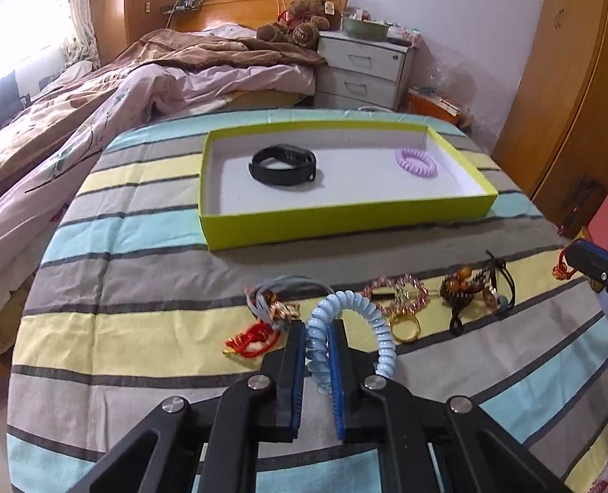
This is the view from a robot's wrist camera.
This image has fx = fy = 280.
Prompt: Guess how far pixel 468,275 is from the lens.
A. 24.1 centimetres
B. 16.8 centimetres
Response: B

Prompt: What distance separates pixel 256,273 from the camera?
A. 19.1 centimetres
B. 31.4 centimetres
Response: A

Prompt: Looking at this photo, is pixel 553,307 or pixel 470,118 farther from where the picture was taken?
A. pixel 470,118
B. pixel 553,307
Response: A

Prompt: Depth of pixel 453,98 from the viewer?
A. 72.3 centimetres
B. 41.7 centimetres
C. 125.1 centimetres
D. 24.1 centimetres
Response: C

